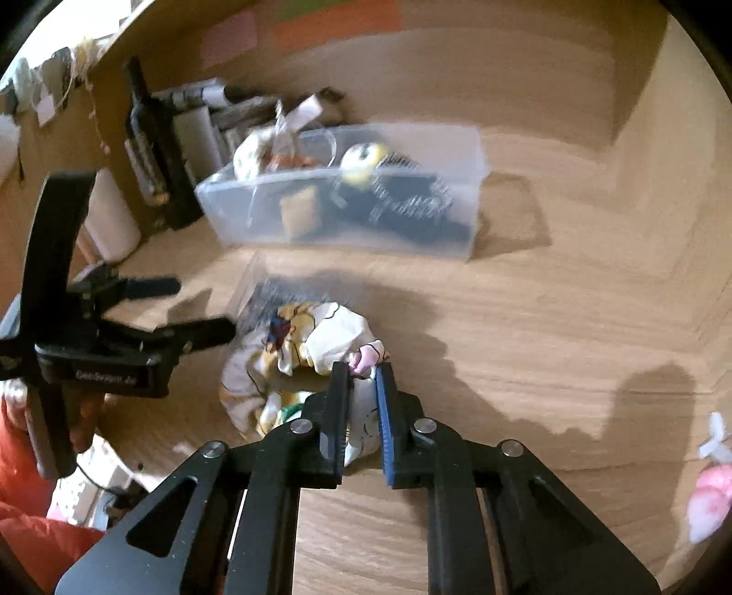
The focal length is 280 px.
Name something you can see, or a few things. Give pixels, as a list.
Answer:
- clear plastic bin [348, 229]

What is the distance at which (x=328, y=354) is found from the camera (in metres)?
0.122

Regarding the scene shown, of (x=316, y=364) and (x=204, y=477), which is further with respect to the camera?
(x=316, y=364)

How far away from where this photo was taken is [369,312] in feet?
0.601

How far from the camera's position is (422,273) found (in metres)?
0.202

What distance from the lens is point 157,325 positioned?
8.30 inches

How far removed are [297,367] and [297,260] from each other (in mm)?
128

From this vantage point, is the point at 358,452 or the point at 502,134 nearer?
the point at 358,452

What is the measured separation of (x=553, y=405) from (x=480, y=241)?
14.7cm

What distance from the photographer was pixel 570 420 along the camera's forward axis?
108 millimetres

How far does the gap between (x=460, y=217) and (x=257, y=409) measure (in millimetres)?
169

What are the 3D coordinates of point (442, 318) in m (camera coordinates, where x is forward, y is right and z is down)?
(0.171, 0.053, 0.010)

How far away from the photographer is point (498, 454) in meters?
0.065

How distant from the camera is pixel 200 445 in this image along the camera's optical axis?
13.1 centimetres

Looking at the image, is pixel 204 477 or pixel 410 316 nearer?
pixel 204 477

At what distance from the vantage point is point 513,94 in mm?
262

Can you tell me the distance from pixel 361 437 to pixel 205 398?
0.110m

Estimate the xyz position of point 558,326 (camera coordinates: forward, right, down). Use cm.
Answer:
(14.9, 13.0, 1.6)
